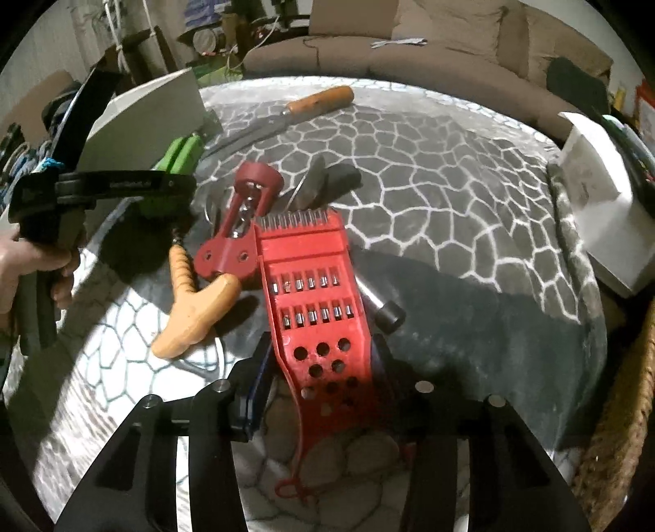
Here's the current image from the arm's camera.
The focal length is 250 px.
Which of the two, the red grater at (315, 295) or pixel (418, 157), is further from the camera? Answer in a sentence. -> I'd go with pixel (418, 157).
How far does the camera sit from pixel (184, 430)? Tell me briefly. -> Looks like 63 millimeters.
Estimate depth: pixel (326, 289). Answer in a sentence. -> Pixel (326, 289) sits about 127 millimeters away.
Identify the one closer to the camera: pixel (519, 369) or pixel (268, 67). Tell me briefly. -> Pixel (519, 369).
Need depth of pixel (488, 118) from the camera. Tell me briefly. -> Depth: 273 millimeters.
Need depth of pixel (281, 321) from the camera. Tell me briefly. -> 117 millimeters.
